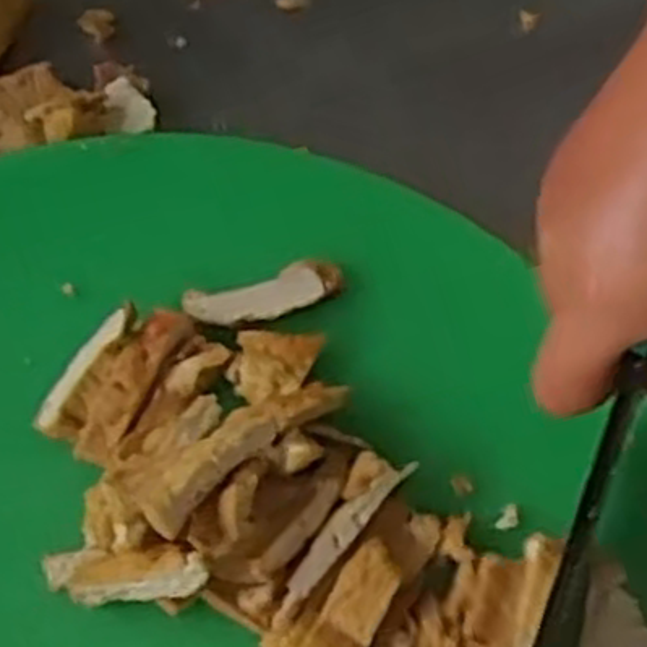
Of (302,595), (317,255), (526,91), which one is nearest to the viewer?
(302,595)

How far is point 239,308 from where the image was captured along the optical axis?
426 millimetres

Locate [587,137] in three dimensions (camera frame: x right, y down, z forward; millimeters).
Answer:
(75, -53, 331)

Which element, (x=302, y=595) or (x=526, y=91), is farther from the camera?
(x=526, y=91)

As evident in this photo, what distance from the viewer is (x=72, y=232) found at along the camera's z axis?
0.441 m

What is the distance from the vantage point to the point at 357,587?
0.378m

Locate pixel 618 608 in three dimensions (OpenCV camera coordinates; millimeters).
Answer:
(97, 94, 389)

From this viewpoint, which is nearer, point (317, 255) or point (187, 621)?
point (187, 621)

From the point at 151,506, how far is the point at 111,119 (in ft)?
0.671

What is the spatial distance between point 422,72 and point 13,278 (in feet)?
0.676

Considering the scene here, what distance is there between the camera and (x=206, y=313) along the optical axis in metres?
0.426

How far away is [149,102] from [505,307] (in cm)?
17.9

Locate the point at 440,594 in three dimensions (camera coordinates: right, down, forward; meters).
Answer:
(0.039, 0.090, 0.392)

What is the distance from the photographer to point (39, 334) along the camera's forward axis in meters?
0.429

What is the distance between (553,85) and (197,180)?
167 millimetres

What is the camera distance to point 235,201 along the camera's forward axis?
44.8 centimetres

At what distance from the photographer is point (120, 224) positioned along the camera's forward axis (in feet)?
1.445

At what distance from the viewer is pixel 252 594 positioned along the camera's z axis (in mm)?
375

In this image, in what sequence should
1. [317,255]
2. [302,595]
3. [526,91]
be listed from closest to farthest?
1. [302,595]
2. [317,255]
3. [526,91]

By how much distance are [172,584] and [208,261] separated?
0.421 feet

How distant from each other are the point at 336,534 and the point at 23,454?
12.1 cm

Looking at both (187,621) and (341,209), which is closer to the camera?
(187,621)

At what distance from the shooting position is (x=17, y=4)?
527 millimetres
